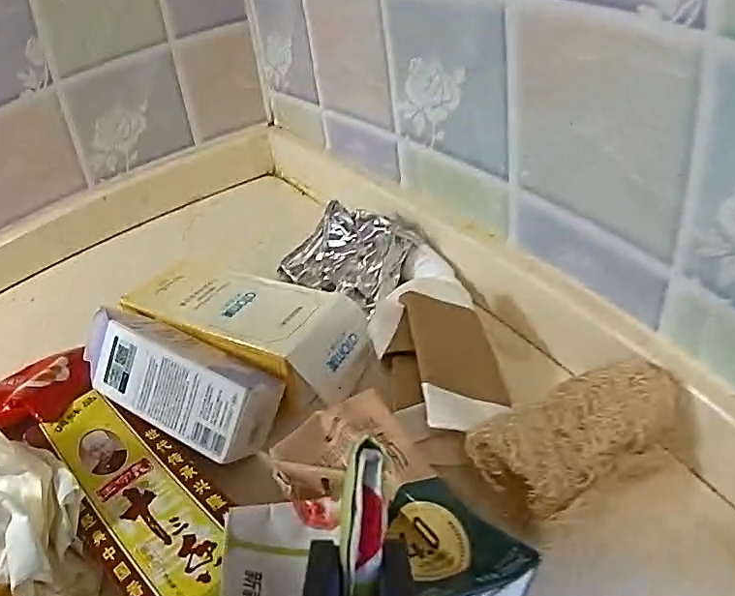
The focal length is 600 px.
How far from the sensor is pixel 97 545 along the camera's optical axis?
0.206 metres

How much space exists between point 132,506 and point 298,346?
0.340ft

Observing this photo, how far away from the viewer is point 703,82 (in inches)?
6.93

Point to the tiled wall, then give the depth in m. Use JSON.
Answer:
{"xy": [450, 26], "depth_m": 0.280}

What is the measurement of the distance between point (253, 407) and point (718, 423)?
19.8cm

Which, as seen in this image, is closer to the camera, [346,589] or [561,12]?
[346,589]

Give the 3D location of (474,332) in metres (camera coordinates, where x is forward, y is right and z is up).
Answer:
(0.278, 0.051, -0.016)

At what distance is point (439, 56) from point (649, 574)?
26.8 cm

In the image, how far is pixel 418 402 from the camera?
0.256m

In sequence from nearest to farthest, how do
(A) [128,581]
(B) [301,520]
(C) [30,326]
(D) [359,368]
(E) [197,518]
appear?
1. (B) [301,520]
2. (A) [128,581]
3. (E) [197,518]
4. (D) [359,368]
5. (C) [30,326]

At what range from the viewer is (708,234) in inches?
7.90

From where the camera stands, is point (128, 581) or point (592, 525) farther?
point (592, 525)

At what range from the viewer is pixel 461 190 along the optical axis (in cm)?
33.3

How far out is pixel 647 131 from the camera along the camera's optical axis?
208 mm

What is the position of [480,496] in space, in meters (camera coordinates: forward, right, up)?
(0.217, 0.044, -0.076)

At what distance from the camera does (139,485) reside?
9.01 inches

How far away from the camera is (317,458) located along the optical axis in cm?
22.7

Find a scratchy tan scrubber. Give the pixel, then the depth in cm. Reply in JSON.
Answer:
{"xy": [576, 432], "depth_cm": 20.4}

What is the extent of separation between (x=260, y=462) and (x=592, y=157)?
0.204m
